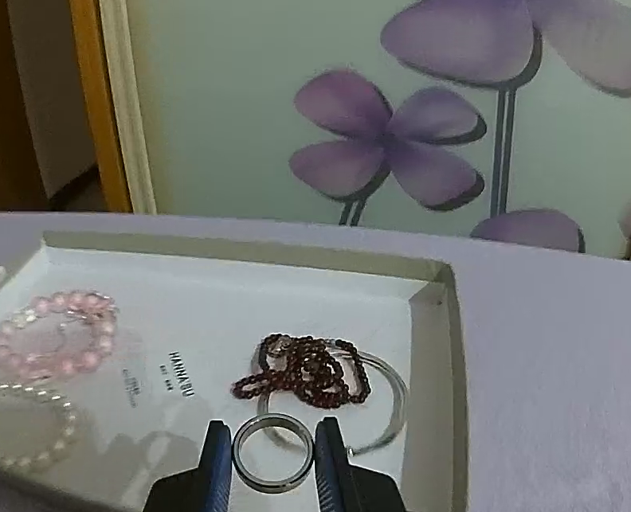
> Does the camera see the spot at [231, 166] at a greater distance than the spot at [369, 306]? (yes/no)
yes
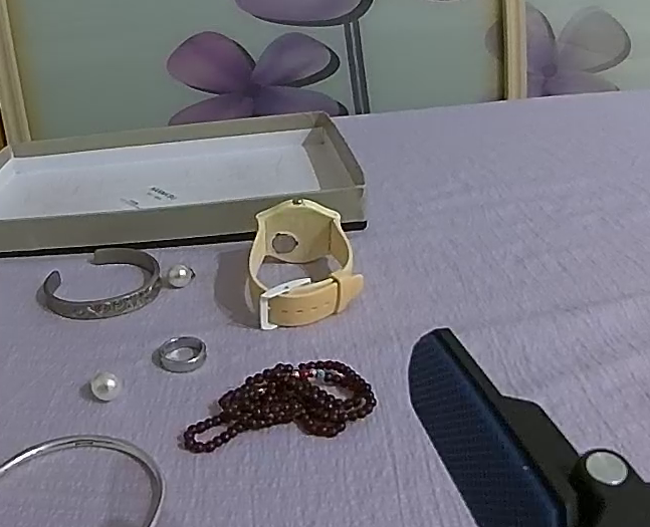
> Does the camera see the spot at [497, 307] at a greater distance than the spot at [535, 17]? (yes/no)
no
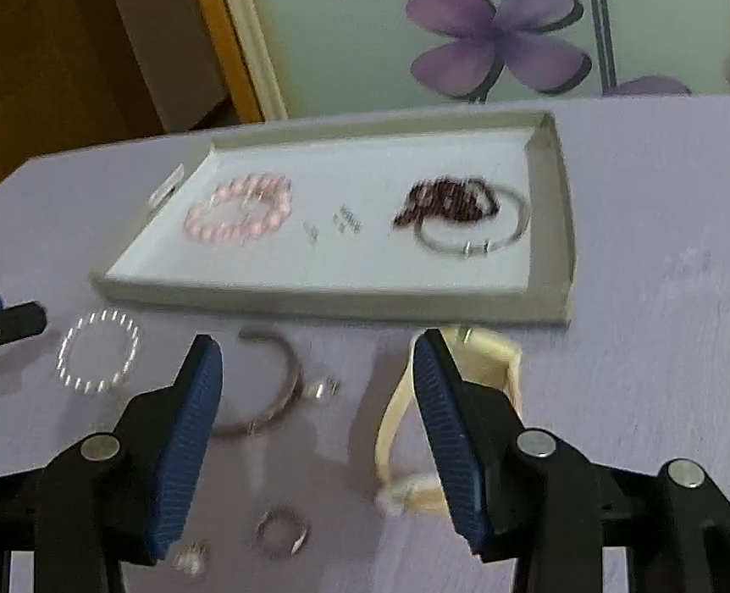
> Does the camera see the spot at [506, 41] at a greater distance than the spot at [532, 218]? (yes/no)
yes
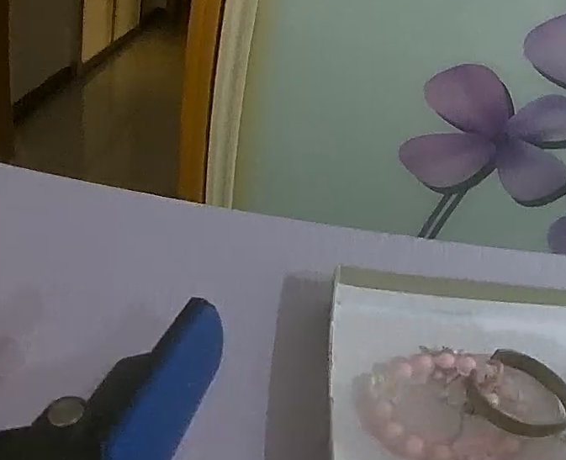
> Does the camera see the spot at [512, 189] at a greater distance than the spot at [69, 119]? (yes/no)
no
